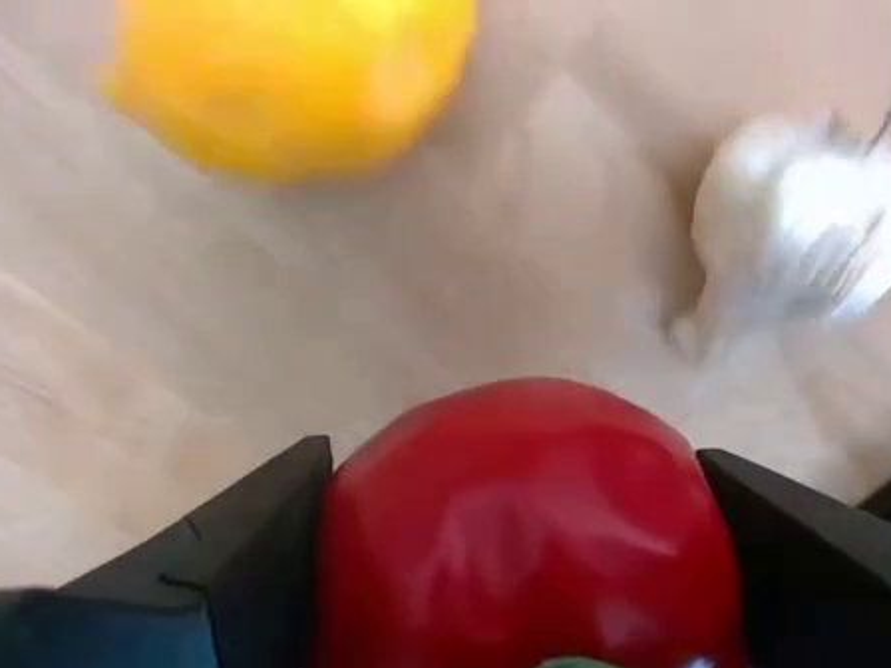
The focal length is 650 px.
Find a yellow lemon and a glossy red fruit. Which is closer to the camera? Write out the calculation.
Yellow lemon: pixel (291, 88), depth ≈ 10.4 cm
Glossy red fruit: pixel (526, 539), depth ≈ 7.8 cm
Compare the depths: 7.8 < 10.4
Closer: glossy red fruit
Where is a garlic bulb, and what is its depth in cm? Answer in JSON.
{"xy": [812, 197], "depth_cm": 12.1}
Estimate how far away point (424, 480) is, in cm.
8.3
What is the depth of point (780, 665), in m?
0.09
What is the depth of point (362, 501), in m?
0.09
